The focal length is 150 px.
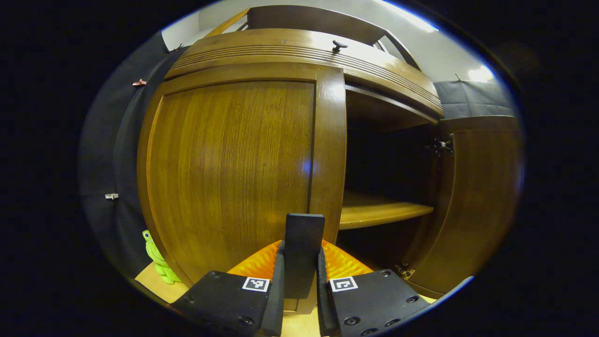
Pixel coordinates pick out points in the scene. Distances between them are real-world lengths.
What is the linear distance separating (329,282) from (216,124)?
185 mm

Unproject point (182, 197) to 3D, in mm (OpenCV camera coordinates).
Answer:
(-139, 36, 138)

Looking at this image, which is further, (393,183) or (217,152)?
(393,183)

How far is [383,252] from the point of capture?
359 mm

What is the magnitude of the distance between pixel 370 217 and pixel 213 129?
286mm

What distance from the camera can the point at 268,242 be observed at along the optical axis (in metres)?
0.151

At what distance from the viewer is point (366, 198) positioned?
15.58 inches

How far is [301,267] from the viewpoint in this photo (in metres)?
0.113

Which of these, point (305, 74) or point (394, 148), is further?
point (394, 148)

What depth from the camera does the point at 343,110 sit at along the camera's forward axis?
0.473ft

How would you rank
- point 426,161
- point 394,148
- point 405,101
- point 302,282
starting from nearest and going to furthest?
1. point 302,282
2. point 405,101
3. point 426,161
4. point 394,148

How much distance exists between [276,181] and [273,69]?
0.477 feet

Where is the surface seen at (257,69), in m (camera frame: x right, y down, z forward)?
(-0.047, -0.135, 0.132)

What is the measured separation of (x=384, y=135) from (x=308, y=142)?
0.408m

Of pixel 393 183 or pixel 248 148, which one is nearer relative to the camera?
pixel 248 148

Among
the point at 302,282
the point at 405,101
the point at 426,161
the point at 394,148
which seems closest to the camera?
the point at 302,282

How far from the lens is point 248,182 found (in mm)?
145

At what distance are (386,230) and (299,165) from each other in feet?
1.379

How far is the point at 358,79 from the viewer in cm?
16.8

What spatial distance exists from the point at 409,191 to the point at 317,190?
320 mm

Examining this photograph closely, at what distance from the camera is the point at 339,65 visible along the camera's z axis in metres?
0.158

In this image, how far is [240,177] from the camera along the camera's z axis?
0.144 m

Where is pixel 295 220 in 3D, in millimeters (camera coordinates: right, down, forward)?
(-2, 47, 120)
